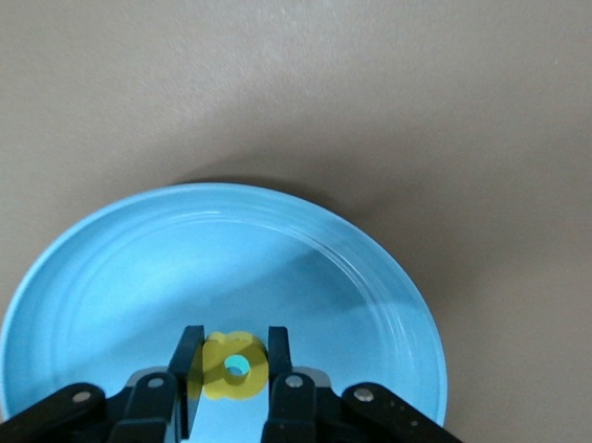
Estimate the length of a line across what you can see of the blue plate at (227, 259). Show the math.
Real size: about 17.2 cm
Edge pixels: (13, 299), (424, 304)
Apparent size = sqrt((424 - 13)^2 + (304 - 299)^2) = 411 px
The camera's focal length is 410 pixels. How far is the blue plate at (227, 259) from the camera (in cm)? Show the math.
Depth = focal length * real size / apparent size = 410 * 17.2 / 411 = 17.2 cm
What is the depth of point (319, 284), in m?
0.183
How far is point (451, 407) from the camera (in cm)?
20.5
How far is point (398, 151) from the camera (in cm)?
17.8
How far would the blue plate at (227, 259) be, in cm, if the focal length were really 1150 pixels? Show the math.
Depth = focal length * real size / apparent size = 1150 * 17.2 / 411 = 48.1 cm
